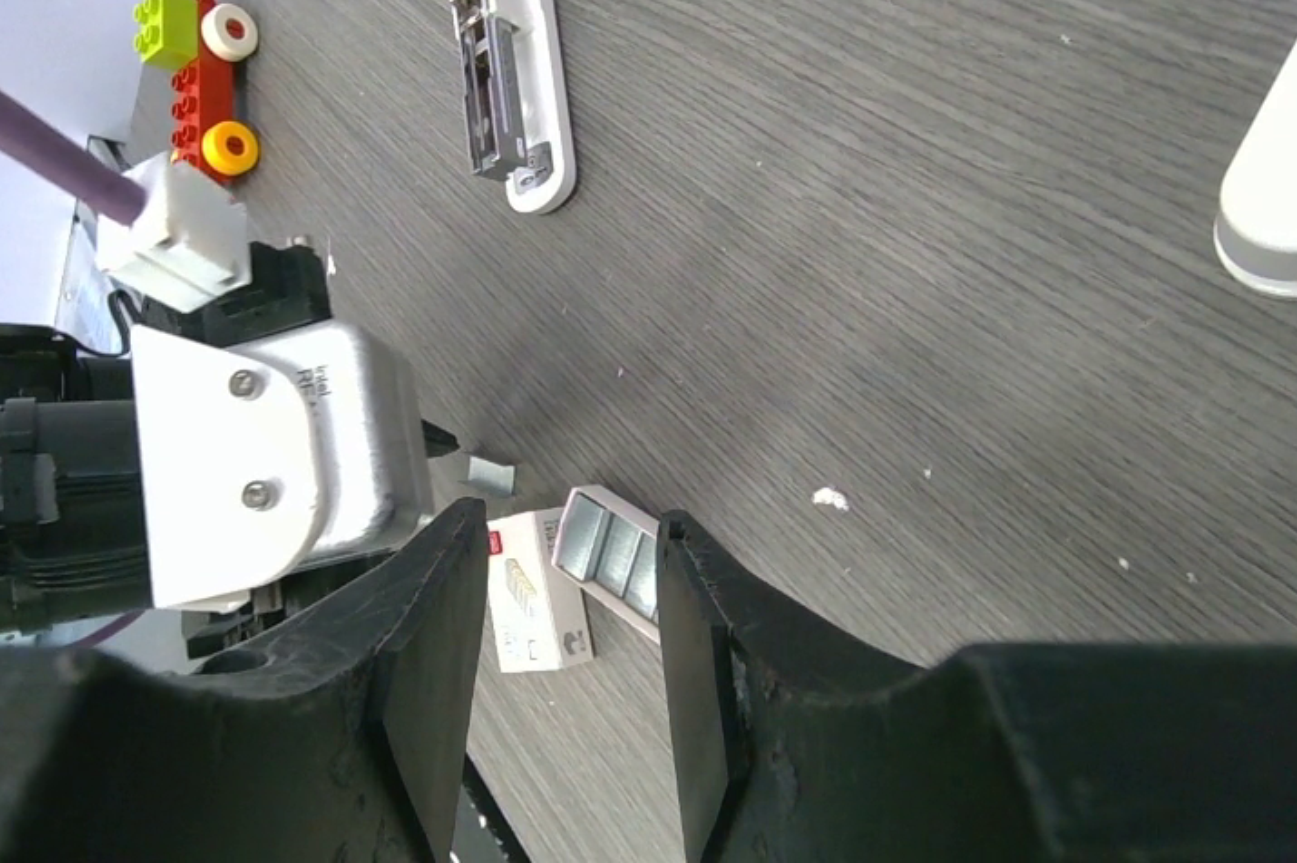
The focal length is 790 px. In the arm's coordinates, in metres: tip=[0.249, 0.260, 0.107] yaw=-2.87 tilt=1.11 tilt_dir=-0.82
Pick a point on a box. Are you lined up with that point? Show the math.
Box: at (534, 595)
Where the gripper would land if it went straight down: (803, 499)
Gap right in the image ≈ -0.094 m
Gap up in the image ≈ -0.036 m
Image right, in the arm's axes = (cos(yaw), sin(yaw)) = (cos(-2.87), sin(-2.87)) = (-0.963, -0.268)
Image up, in the arm's axes = (-sin(yaw), cos(yaw)) = (0.268, -0.963)
Move = gap right × image right + gap up × image up = -0.094 × (-0.963, -0.268) + (-0.036) × (0.268, -0.963) = (0.081, 0.060) m
Goal = tip + move = (0.249, 0.260) + (0.081, 0.060) = (0.330, 0.320) m
Distance to move = √(0.081² + 0.060²) = 0.101 m
Lined up (within 0.02 m)? 0.101 ≥ 0.02, so no
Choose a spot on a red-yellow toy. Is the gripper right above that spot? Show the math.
Red-yellow toy: at (198, 37)
Where the gripper would land if it went straight down: (803, 499)
Gap right in the image ≈ -0.339 m
Gap up in the image ≈ 0.243 m
Image right, in the arm's axes = (cos(yaw), sin(yaw)) = (cos(-2.87), sin(-2.87)) = (-0.963, -0.268)
Image up, in the arm's axes = (-sin(yaw), cos(yaw)) = (0.268, -0.963)
Move = gap right × image right + gap up × image up = -0.339 × (-0.963, -0.268) + 0.243 × (0.268, -0.963) = (0.392, -0.143) m
Goal = tip + move = (0.249, 0.260) + (0.392, -0.143) = (0.641, 0.117) m
Distance to move = √(0.392² + (-0.143)²) = 0.417 m
Lined up (within 0.02 m)? 0.417 ≥ 0.02, so no
